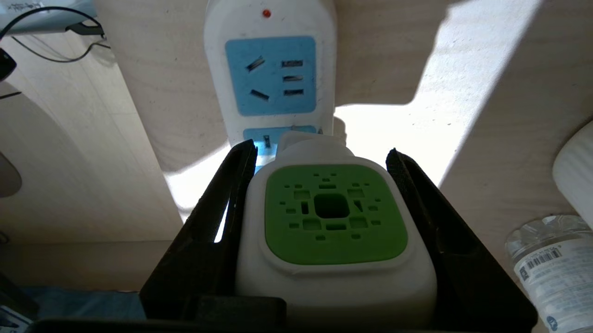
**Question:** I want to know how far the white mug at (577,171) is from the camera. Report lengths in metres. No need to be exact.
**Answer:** 0.18 metres

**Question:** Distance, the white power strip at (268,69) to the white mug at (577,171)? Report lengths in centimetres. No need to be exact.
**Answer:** 20 centimetres

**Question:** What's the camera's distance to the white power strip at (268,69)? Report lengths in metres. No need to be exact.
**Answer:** 0.12 metres

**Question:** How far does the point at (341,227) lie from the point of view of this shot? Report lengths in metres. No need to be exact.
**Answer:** 0.08 metres

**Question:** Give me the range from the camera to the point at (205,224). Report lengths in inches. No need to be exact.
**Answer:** 3 inches

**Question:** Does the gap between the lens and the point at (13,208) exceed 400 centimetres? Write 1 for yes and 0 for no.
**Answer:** 0

